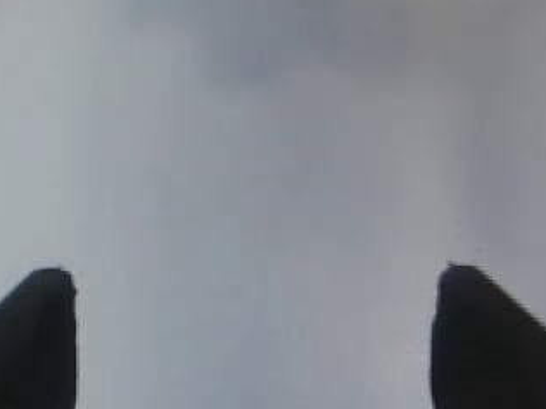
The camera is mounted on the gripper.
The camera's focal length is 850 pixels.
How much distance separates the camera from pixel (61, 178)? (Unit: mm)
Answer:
255 millimetres
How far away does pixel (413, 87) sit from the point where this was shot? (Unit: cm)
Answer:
28.0 centimetres
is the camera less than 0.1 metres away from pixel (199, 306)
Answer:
No
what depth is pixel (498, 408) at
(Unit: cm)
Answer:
9.8 centimetres
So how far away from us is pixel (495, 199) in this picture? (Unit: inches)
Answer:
11.6 inches
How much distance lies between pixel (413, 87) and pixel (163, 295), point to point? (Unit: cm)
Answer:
10.6 centimetres
